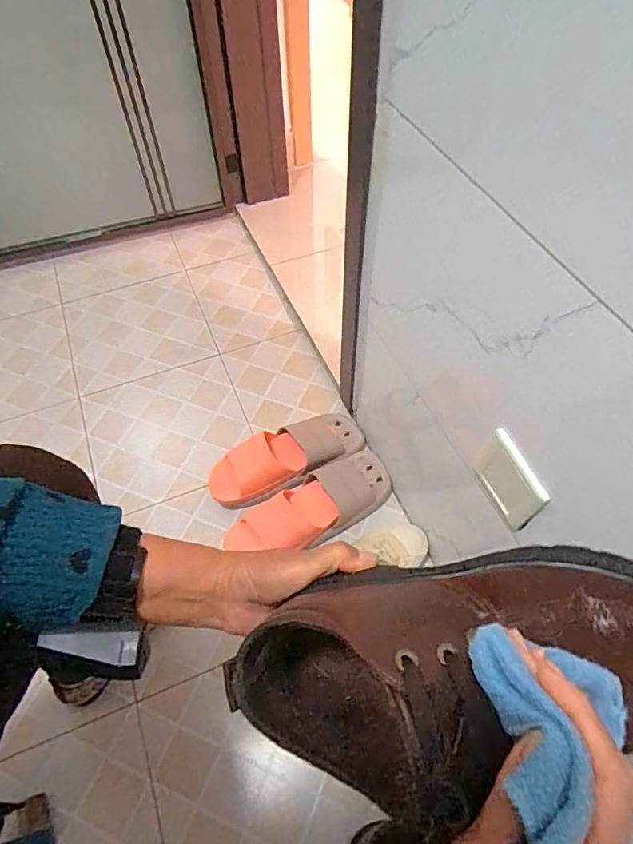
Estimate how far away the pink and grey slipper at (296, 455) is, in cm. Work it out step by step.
Edge pixels: (209, 492), (352, 420)
Actual span parallel to the image plane ≈ 28.6 cm
Span in pixels = √((352 − 209)² + (492 − 420)²) = 160 px
Focal length ≈ 520 px
Depth = focal length × actual span / span in pixels = 520 × 28.6 / 160 = 93.0 cm
